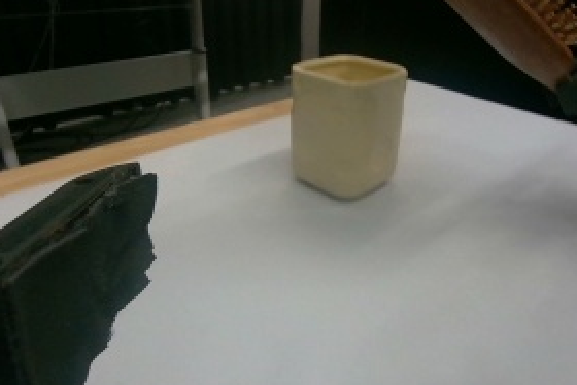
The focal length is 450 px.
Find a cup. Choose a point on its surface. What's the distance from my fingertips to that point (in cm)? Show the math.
Where the fingertips would meet: pixel (365, 173), depth ≈ 11.2 cm
Cup: pixel (349, 87), depth ≈ 35.1 cm
Forward = object depth − fingertip depth = 35.1 − 11.2 = 23.9 cm
Right of the fingertips ≈ 0.9 cm
Down from the fingertips ≈ -6.3 cm
Straight-line distance = √(forward² + right² + down²) = √(23.9² + 0.9² + (-6.3)²) = 24.7 cm
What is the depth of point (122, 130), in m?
2.07
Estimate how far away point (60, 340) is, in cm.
6.6
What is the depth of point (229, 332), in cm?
26.3
